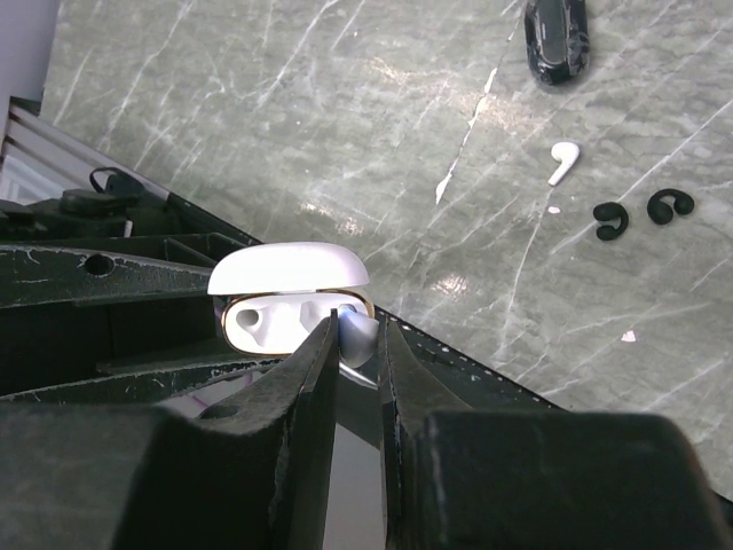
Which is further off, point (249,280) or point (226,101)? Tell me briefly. Looking at point (249,280) and point (226,101), the one further back is point (226,101).
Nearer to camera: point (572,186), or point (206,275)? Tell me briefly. Of point (572,186) and point (206,275), nearest the camera position is point (206,275).
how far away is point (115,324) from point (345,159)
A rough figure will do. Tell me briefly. The vector from point (345,159) to point (115,324) has a length of 256 millimeters.
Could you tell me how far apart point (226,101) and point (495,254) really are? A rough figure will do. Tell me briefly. The Euclidean distance from point (226,101) to point (495,254) measures 297 millimeters.
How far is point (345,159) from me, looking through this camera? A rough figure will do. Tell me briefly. The depth of point (345,159) is 396 millimeters.
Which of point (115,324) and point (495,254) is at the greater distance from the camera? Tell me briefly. Between point (115,324) and point (495,254), the one lying at greater depth is point (495,254).
